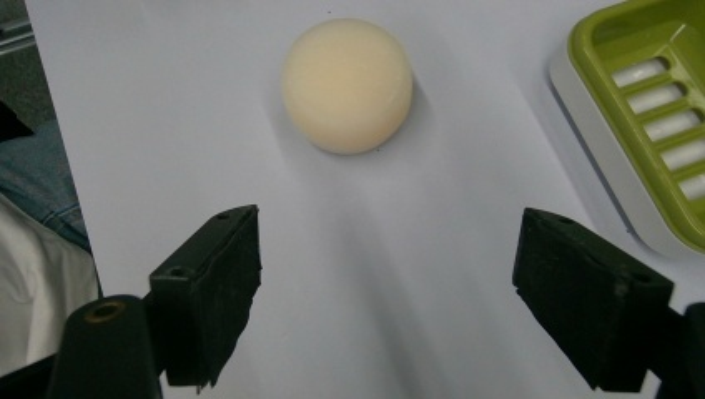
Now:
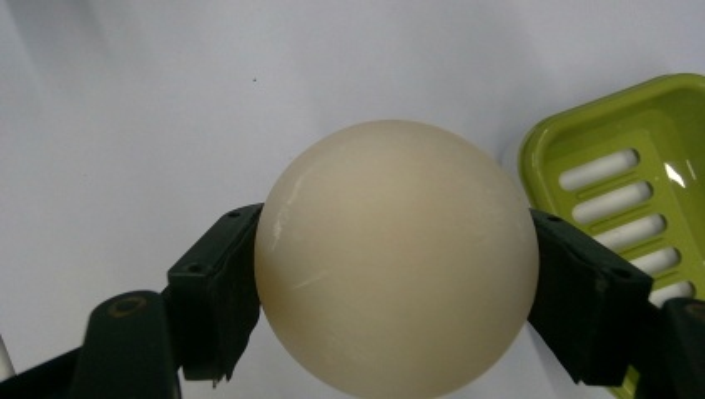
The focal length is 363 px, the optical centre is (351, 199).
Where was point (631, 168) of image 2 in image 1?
[661, 73]
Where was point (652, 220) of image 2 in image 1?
[687, 115]
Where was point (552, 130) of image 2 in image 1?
[596, 16]
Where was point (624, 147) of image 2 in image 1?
[654, 54]
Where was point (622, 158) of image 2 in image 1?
[652, 67]
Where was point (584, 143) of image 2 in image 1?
[619, 49]
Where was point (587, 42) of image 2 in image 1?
out of view
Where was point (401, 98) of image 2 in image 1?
[457, 24]
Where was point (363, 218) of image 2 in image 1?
out of view
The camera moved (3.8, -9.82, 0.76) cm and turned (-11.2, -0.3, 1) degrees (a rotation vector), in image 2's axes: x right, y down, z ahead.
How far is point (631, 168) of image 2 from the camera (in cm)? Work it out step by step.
In image 1: (661, 73)
Lens distortion: small
Without the rotation = (661, 73) rotated by (11.2, 0.3, -1) degrees = (691, -21)
Parallax in y = -21 − 168 = -189 px
Pixels from centre = -21 − 199 = -220 px
Depth = (focal length × move down − pixels from centre × move ahead) ÷ parallax = (363 × (-9.82) − (-220) × 0.76) ÷ (-189) = (-3564.66 − (-167.2)) ÷ (-189) = -3397.46 ÷ (-189) = 18.0 cm
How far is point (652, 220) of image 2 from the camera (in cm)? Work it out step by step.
In image 1: (687, 115)
Lens distortion: small
Without the rotation = (687, 115) rotated by (11.2, 0.3, -1) degrees = (712, 28)
Parallax in y = 28 − 220 = -192 px
Pixels from centre = 28 − 199 = -171 px
Depth = (focal length × move down − pixels from centre × move ahead) ÷ parallax = (363 × (-9.82) − (-171) × 0.76) ÷ (-192) = (-3564.66 − (-129.96)) ÷ (-192) = -3434.7 ÷ (-192) = 17.9 cm
